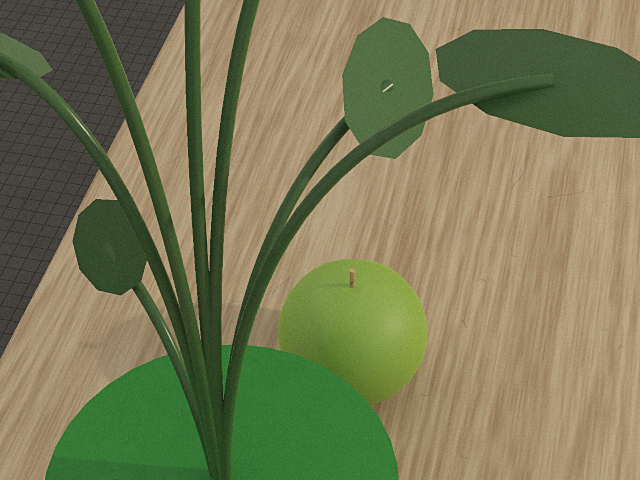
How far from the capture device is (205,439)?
1.440 feet

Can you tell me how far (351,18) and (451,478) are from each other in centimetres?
34.5

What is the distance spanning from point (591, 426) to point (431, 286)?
0.111 m

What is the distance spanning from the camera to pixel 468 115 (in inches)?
29.96

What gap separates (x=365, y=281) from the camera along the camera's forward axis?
587 mm

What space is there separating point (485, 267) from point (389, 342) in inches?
4.65

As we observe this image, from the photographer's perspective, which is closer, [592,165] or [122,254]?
[122,254]

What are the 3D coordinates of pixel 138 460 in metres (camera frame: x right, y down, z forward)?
(-0.064, 0.077, 0.464)

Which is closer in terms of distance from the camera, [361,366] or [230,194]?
[361,366]

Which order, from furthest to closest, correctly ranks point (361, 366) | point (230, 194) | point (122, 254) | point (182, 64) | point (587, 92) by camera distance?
point (182, 64)
point (230, 194)
point (361, 366)
point (122, 254)
point (587, 92)

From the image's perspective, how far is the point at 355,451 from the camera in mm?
465

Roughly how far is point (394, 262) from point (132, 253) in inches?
10.73

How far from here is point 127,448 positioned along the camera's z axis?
468mm

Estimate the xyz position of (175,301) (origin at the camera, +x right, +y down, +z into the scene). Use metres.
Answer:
(-0.043, 0.018, 0.395)

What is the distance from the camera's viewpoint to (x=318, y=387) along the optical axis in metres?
0.485

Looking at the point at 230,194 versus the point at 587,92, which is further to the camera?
the point at 230,194

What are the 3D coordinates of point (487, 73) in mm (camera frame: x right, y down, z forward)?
(44, -44, 351)

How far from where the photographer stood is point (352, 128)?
1.280ft

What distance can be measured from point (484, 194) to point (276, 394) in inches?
10.50

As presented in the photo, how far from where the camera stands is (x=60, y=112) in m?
0.355

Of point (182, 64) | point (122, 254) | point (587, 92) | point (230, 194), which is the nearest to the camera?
point (587, 92)

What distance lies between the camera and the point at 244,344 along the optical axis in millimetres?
404

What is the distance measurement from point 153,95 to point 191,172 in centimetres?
43.1
